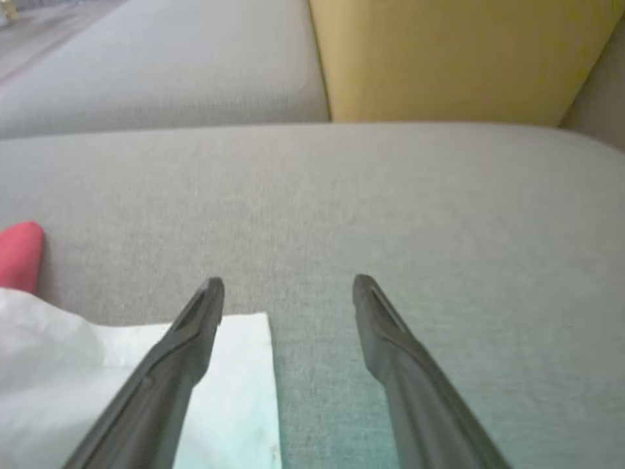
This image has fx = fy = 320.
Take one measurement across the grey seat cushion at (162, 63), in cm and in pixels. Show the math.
Actual size ≈ 50.9 cm
Endpoints: (29, 71), (317, 55)
Size in pixels = sqrt((317 - 29)^2 + (71 - 55)^2) = 288 px
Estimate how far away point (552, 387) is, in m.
0.144
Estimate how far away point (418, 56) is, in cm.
36.3
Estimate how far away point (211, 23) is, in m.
0.612
